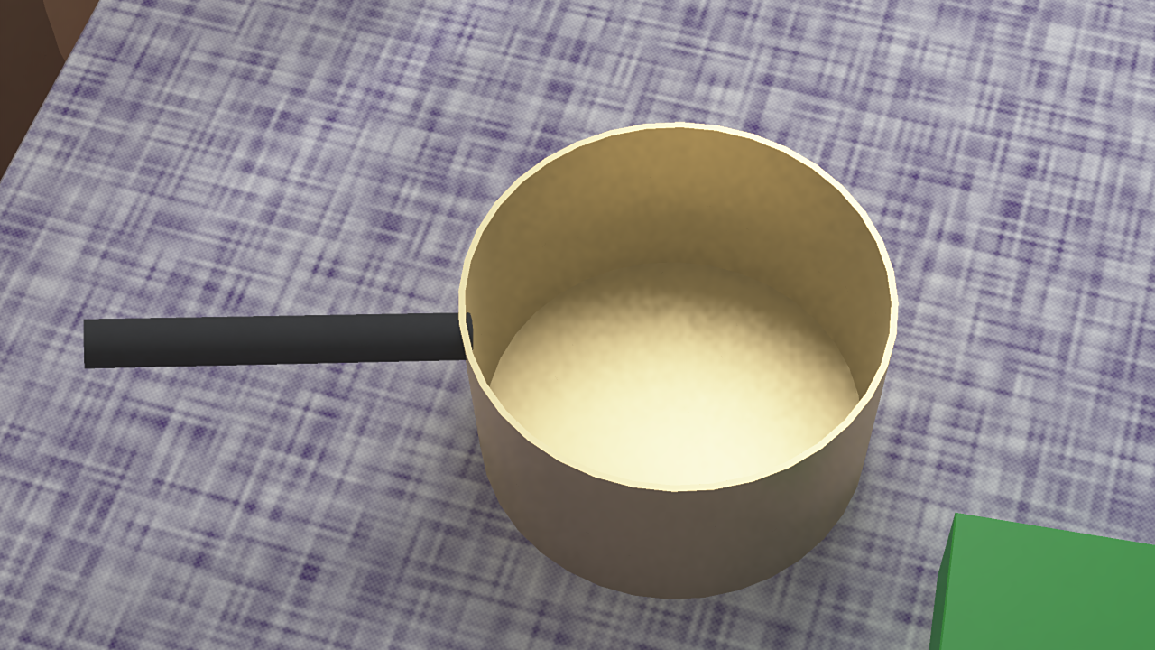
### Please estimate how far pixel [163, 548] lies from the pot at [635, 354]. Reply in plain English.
Straight-line distance, pixel [163, 548] to the pot at [635, 354]: 25.3 centimetres.

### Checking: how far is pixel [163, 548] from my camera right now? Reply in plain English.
Pixel [163, 548] lies at roughly 104.8 centimetres from the camera.

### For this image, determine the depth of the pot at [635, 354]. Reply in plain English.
Judging by eye, the pot at [635, 354] is 109.7 centimetres from the camera.

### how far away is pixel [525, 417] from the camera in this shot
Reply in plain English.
Measured from the camera, pixel [525, 417] is 107.9 centimetres away.

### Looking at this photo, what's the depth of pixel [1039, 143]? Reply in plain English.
Pixel [1039, 143] lies at roughly 116.8 centimetres from the camera.

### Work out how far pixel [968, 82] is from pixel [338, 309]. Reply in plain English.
distance from pixel [968, 82] to pixel [338, 309] is roughly 36.9 centimetres

